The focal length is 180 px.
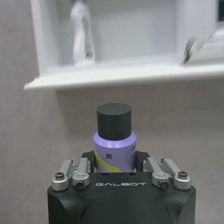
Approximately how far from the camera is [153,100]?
1.599ft

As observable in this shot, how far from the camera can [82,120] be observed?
52.9 cm

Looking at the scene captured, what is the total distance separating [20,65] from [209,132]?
0.56 meters

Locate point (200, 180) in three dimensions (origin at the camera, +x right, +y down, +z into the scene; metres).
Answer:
(0.243, 0.189, 0.510)

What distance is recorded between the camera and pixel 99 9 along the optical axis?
454mm

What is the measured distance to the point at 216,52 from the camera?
0.34 meters

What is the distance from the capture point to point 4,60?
1.753 feet

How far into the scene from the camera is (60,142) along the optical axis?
55.2cm

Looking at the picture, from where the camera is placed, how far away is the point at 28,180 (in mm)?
597

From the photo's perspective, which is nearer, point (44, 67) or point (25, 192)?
point (44, 67)

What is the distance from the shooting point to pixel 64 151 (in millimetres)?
556

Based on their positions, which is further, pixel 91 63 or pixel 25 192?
pixel 25 192

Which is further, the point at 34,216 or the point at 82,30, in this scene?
the point at 34,216

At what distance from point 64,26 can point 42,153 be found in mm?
378

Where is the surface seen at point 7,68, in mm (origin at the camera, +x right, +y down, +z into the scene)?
(-310, -130, 537)

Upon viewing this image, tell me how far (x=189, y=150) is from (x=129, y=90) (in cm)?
22.8

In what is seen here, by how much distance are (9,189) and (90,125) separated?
1.233ft

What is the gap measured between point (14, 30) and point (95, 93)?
0.29 meters

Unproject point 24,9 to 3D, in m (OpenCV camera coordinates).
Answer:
(-0.239, -0.282, 0.500)

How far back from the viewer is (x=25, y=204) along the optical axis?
617 millimetres

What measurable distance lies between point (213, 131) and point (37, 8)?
1.676 ft
